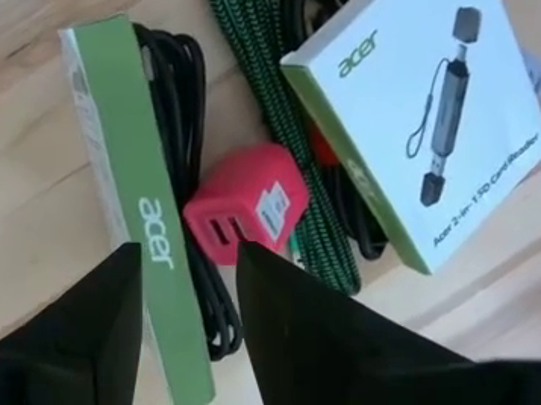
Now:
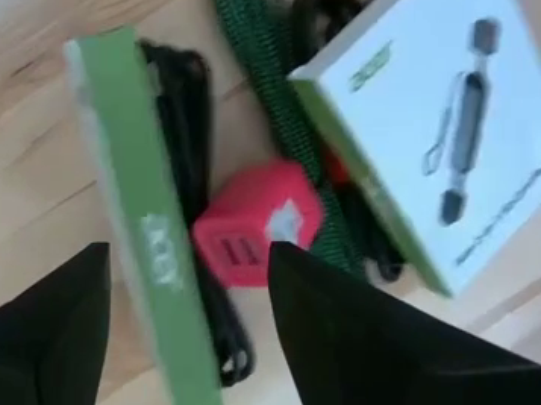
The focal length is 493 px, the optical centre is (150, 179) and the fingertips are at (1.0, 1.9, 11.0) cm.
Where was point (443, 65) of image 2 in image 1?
[427, 53]
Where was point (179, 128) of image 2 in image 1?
[171, 111]
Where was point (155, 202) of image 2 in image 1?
[151, 182]
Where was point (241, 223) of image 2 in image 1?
[230, 204]
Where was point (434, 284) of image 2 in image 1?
[413, 262]
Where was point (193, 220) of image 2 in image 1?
[184, 202]
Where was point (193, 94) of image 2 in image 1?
[184, 77]
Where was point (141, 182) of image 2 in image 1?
[136, 167]
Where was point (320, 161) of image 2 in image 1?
[307, 144]
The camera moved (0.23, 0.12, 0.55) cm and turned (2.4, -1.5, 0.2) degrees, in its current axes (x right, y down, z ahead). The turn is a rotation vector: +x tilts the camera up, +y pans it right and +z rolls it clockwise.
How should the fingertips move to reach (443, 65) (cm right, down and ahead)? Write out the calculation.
Match in image 1: (427, 53)
Lens distortion: small
Corrected for the turn = (427, 53) rotated by (-2.4, 1.5, -0.2) degrees = (441, 72)
Disparity in y = 72 - 65 = 7 px, too small to triangulate
Depth ≈ 17.4 cm
Right of the camera ≈ 10.5 cm
Down from the camera ≈ -4.0 cm
Offset = (right, down, depth) - fingertips = (10.5, -4.0, 17.4) - (1.0, 1.9, 11.0) = (9.5, -5.9, 6.4) cm
If I closed now, would that point be between the fingertips? no
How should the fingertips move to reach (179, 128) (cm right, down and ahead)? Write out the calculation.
Match in image 1: (171, 111)
Lens distortion: small
Corrected for the turn = (171, 111) rotated by (-2.4, 1.5, -0.2) degrees = (184, 132)
Disparity in x = 184 - 179 = 5 px, too small to triangulate
Depth ≈ 19.0 cm
Right of the camera = (x - centre x) × depth / focal length = (179 - 150) × 19.0 / 493 = 1.1 cm
Down from the camera = (y - centre y) × depth / focal length = (128 - 179) × 19.0 / 493 = -2.0 cm
Offset = (right, down, depth) - fingertips = (1.1, -2.0, 19.0) - (1.0, 1.9, 11.0) = (0.1, -3.9, 8.0) cm
If I closed now, would that point be between the fingertips? no
